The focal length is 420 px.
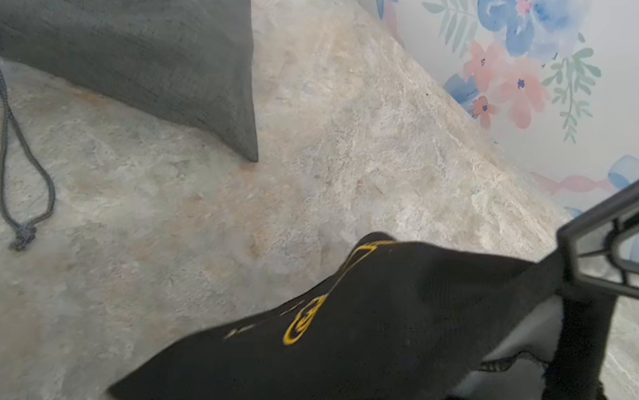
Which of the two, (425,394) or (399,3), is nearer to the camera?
(425,394)

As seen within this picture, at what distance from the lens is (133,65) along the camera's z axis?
0.348m

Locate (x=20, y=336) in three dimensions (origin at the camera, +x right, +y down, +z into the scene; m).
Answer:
(-0.166, 0.072, 0.282)

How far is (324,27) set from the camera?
0.566 metres

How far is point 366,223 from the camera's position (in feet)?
1.320

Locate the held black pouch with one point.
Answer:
[364,349]

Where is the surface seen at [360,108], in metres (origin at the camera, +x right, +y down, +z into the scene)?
(0.052, -0.103, 0.496)

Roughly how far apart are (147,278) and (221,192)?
0.283 feet

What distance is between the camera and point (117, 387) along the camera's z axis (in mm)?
279

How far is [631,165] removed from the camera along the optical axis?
488 millimetres

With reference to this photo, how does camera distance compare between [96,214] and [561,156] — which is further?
[561,156]

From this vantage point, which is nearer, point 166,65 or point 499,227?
point 166,65

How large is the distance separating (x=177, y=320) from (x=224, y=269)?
0.046 metres

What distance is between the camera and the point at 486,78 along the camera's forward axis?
59.8 cm

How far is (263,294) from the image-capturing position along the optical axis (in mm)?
336

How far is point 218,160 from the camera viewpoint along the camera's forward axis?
15.42 inches

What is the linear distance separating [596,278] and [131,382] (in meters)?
0.267

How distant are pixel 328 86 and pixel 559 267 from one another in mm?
424
